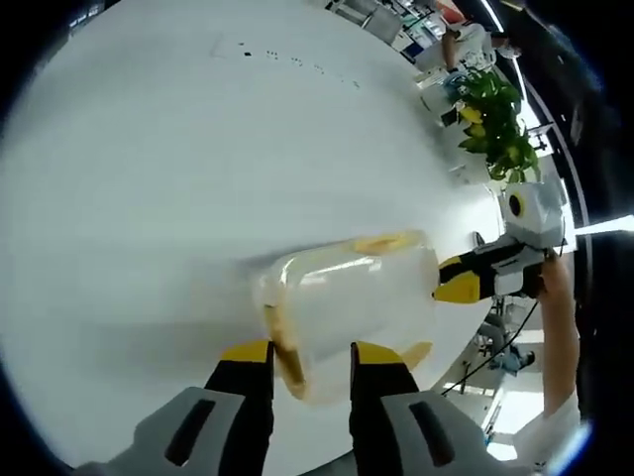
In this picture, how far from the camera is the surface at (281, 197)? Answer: The depth is 19.6 cm.
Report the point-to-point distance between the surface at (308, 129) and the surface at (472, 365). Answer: Somewhere around 380.3 cm.
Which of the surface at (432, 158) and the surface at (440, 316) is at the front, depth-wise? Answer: The surface at (440, 316).
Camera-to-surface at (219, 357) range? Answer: 14.5 cm or so.
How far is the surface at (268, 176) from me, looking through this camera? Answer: It's roughly 19.2 cm from the lens.
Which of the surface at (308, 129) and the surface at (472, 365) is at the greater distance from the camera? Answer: It's the surface at (472, 365).
